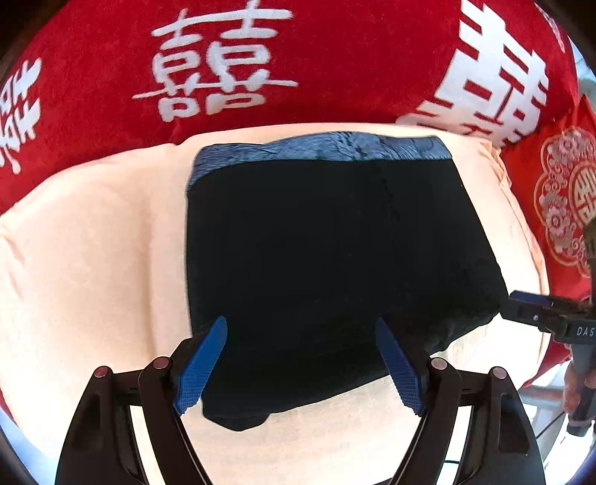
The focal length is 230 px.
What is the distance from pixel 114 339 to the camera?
0.549 feet

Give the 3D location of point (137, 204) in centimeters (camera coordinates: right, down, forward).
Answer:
(-18.9, -5.8, 21.5)

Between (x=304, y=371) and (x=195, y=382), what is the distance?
0.07m

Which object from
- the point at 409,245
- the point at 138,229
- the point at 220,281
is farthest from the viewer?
the point at 138,229

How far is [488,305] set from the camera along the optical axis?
135mm

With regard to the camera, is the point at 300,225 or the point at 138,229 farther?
the point at 138,229

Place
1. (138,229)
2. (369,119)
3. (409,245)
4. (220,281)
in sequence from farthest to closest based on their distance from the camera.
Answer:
(369,119)
(138,229)
(409,245)
(220,281)

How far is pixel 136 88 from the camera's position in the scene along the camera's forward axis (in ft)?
0.52

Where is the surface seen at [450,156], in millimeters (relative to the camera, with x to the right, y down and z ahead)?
(156, -102, 185)

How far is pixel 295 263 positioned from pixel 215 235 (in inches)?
2.11

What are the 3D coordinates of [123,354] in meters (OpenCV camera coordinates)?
(-0.180, 0.101, 0.166)

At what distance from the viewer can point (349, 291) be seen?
0.449 ft

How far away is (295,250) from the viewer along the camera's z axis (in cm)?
14.1

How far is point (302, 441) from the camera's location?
0.16 metres

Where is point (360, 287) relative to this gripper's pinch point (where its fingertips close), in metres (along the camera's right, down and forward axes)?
(0.037, -0.014, 0.008)

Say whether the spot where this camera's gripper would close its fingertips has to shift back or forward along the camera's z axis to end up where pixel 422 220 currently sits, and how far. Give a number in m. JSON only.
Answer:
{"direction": "forward", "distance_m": 0.032}

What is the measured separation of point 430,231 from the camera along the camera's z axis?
159mm

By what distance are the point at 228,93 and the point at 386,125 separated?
0.681 feet

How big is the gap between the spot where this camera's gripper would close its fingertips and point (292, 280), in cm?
2.1

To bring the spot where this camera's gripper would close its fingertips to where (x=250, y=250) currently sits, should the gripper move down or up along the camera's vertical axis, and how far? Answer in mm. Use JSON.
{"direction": "up", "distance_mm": 37}

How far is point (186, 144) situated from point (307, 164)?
0.17 metres

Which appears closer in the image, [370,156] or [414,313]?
[414,313]

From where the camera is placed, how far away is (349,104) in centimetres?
23.3

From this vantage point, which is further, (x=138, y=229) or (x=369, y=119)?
(x=369, y=119)

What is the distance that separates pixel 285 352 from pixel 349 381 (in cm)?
4.2

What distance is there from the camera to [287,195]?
0.496 ft

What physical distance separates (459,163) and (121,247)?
0.48 metres
